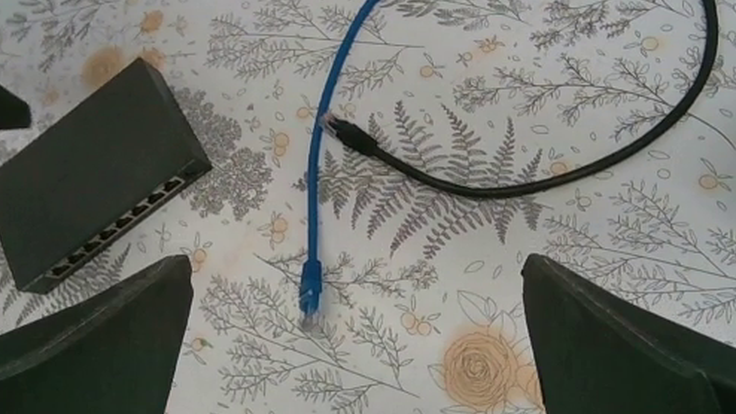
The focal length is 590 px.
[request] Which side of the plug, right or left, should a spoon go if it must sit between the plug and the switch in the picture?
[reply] left
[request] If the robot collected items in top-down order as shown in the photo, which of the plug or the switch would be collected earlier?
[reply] the switch
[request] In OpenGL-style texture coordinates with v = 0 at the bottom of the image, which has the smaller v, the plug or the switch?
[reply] the plug
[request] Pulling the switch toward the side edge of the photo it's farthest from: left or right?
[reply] right
